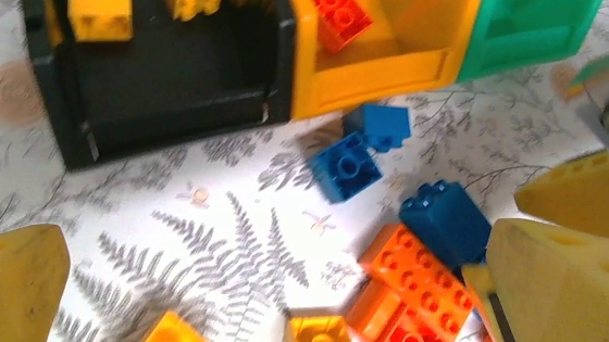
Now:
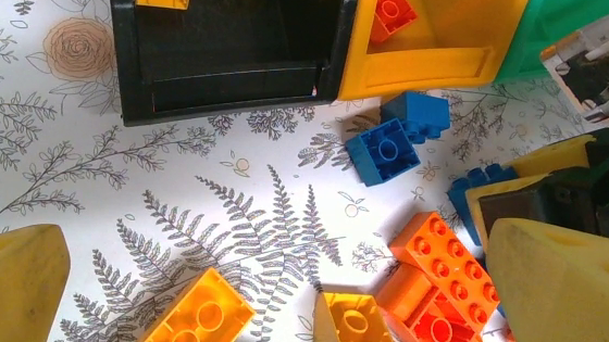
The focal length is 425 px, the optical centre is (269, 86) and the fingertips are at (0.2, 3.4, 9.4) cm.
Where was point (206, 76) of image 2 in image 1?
[150, 115]
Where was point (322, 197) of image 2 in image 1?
[285, 219]
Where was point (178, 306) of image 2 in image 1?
out of view
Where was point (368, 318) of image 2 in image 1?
out of view
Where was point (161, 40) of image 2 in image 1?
[106, 76]
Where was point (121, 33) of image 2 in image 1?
[46, 87]
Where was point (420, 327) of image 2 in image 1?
out of view
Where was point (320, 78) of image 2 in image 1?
[269, 103]
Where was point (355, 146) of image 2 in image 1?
[316, 163]
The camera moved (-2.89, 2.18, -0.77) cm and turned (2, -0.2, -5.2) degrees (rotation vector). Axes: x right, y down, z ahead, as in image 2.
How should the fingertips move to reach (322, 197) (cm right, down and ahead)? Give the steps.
Match in image 1: (285, 219)
Lens distortion: small
Without the rotation = (285, 219) rotated by (-2, 0.2, 5.2) degrees = (274, 236)
Shift in x = 274 − 322 = -48 px
Pixels from centre = 274 − 269 = 5 px
Depth = (focal length × move right − pixels from centre × move ahead) ÷ shift = (425 × (-2.89) − 5 × (-0.77)) ÷ (-48) = (-1228.25 − (-3.85)) ÷ (-48) = -1224.4 ÷ (-48) = 25.5 cm
Right of the camera = (x − centre x) × depth ÷ focal length = (322 − 269) × 25.5 ÷ 425 = 3.2 cm
Down from the camera = (y − centre y) × depth ÷ focal length = (197 − 86) × 25.5 ÷ 425 = 6.7 cm
Offset = (right, down, depth) − fingertips = (3.2, 6.7, 25.5) − (0.2, 3.4, 9.4) = (3.0, 3.3, 16.1) cm
Is that point where the fingertips would close? no
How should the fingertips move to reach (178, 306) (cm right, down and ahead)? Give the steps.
Match in image 1: out of view, so can't triangulate
Depth by eye ≈ 19.5 cm
Right of the camera = (x − centre x) × depth ÷ focal length = (178 − 269) × 19.5 ÷ 425 = -4.2 cm
Down from the camera = (y − centre y) × depth ÷ focal length = (306 − 86) × 19.5 ÷ 425 = 10.1 cm
Offset = (right, down, depth) − fingertips = (-4.2, 10.1, 19.5) − (0.2, 3.4, 9.4) = (-4.4, 6.7, 10.1) cm
Is that point where the fingertips would close? no
